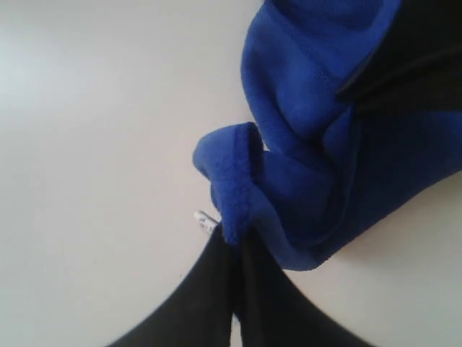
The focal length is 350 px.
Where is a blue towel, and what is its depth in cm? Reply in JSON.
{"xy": [359, 183], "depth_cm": 22.6}
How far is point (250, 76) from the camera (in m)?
0.25
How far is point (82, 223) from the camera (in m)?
0.32
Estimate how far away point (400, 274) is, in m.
0.24
